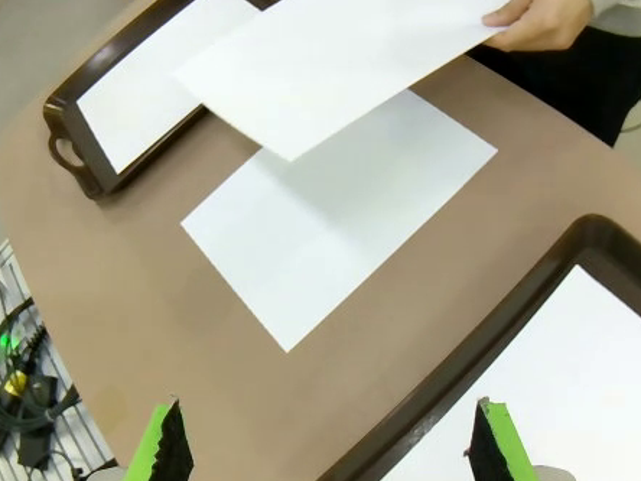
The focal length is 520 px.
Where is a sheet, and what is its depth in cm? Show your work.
Position in the image: (293, 231)
Endpoints: (233, 288), (430, 105)
Size in the image = √((430 − 233)² + (288 − 105)²) = 269 px
Real size ≈ 29.2 cm
Distance from the camera = focal length × real size ÷ size in the image = 520 × 29.2 ÷ 269 = 56.4 cm
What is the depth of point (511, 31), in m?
0.395
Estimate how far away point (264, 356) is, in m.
0.497
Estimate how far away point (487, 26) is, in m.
0.411
